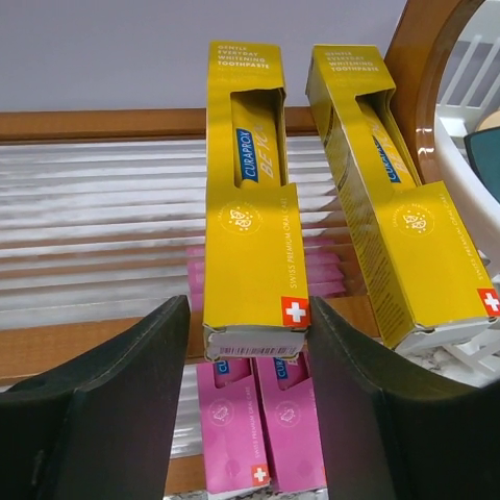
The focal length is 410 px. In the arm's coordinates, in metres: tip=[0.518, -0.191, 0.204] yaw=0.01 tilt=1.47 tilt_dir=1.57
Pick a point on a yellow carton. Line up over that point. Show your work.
Yellow carton: at (432, 296)
Where the gripper would land: (243, 306)
Error right in the image ≈ 0.066 m
Error up in the image ≈ 0.000 m
Image right, in the arm's axes = (cos(yaw), sin(yaw)) = (cos(0.01), sin(0.01)) = (1.000, 0.010)
Image up, in the arm's axes = (-sin(yaw), cos(yaw)) = (-0.010, 1.000)
Move = error right * image right + error up * image up = 0.066 * (1.000, 0.010) + 0.000 * (-0.010, 1.000) = (0.066, 0.001) m
New position = tip + move = (0.518, -0.191) + (0.066, 0.001) = (0.584, -0.190) m
Distance to move = sqrt(0.066^2 + 0.001^2) = 0.066 m
Already lined up (within 0.02 m)? 0.066 >= 0.02, so no
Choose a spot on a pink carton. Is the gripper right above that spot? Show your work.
Pink carton: at (233, 445)
Where the gripper would land: (243, 306)
Error right in the image ≈ 0.006 m (measured parallel to the ground, though from here the point appears left of the landing spot)
Error up in the image ≈ -0.028 m
Image right, in the arm's axes = (cos(yaw), sin(yaw)) = (cos(0.01), sin(0.01)) = (1.000, 0.010)
Image up, in the arm's axes = (-sin(yaw), cos(yaw)) = (-0.010, 1.000)
Move = error right * image right + error up * image up = 0.006 * (1.000, 0.010) + (-0.028) * (-0.010, 1.000) = (0.006, -0.028) m
New position = tip + move = (0.518, -0.191) + (0.006, -0.028) = (0.524, -0.219) m
Distance to move = sqrt(0.006^2 + (-0.028)^2) = 0.029 m
Lined up (within 0.02 m)? 0.029 >= 0.02, so no
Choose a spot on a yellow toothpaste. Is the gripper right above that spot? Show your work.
Yellow toothpaste: at (254, 129)
Where the gripper would land: (243, 306)
Error right in the image ≈ 0.003 m
Error up in the image ≈ 0.081 m
Image right, in the arm's axes = (cos(yaw), sin(yaw)) = (cos(0.01), sin(0.01)) = (1.000, 0.010)
Image up, in the arm's axes = (-sin(yaw), cos(yaw)) = (-0.010, 1.000)
Move = error right * image right + error up * image up = 0.003 * (1.000, 0.010) + 0.081 * (-0.010, 1.000) = (0.002, 0.081) m
New position = tip + move = (0.518, -0.191) + (0.002, 0.081) = (0.520, -0.110) m
Distance to move = sqrt(0.002^2 + 0.081^2) = 0.081 m
Lined up (within 0.02 m)? 0.081 >= 0.02, so no
